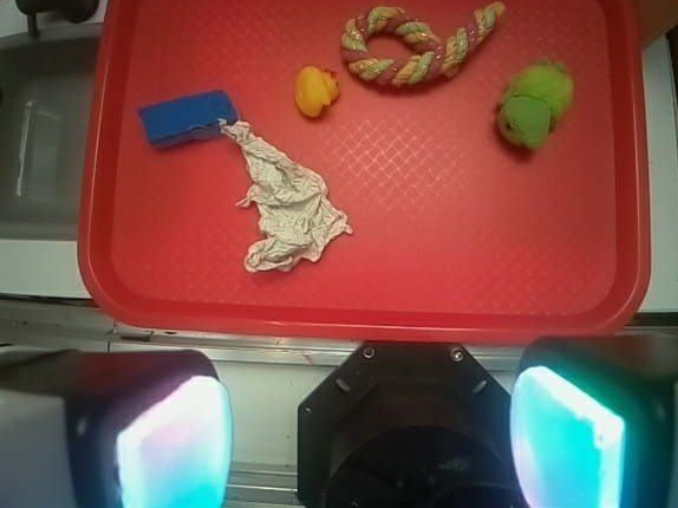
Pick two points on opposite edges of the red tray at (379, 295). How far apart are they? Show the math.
Actual size ≈ 41.3 cm
Opposite edges: (89, 142), (645, 142)
Apparent size = 645 − 89 = 556 px
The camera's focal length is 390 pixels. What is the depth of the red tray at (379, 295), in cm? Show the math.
Depth = focal length × actual size ÷ apparent size = 390 × 41.3 ÷ 556 = 29.0 cm
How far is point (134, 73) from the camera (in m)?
0.30
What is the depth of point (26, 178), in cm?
29.7
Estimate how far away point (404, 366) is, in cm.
24.8
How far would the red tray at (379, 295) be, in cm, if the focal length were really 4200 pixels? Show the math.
Depth = focal length × actual size ÷ apparent size = 4200 × 41.3 ÷ 556 = 312.0 cm
